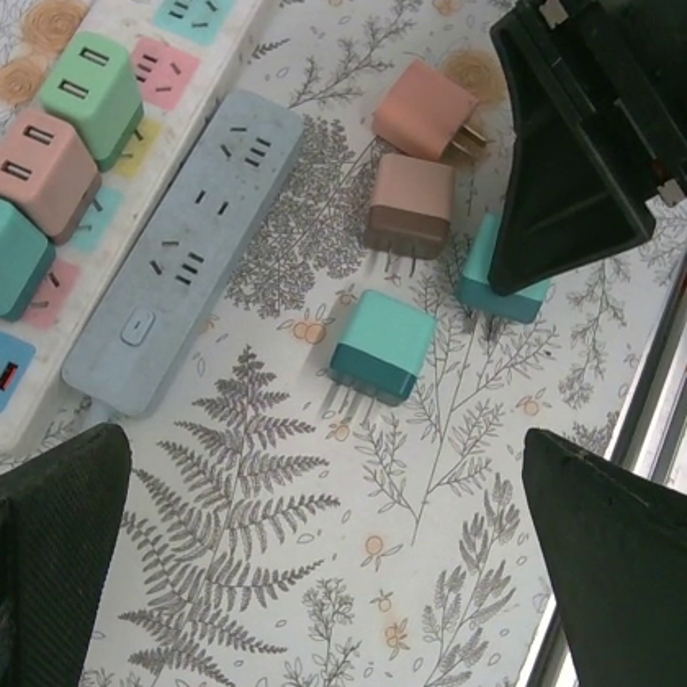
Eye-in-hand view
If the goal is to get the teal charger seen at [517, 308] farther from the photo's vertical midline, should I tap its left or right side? Left
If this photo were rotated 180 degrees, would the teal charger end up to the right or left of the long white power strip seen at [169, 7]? Left
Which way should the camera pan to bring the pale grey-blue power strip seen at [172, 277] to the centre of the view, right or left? Left
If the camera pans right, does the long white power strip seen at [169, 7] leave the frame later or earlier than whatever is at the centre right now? Earlier
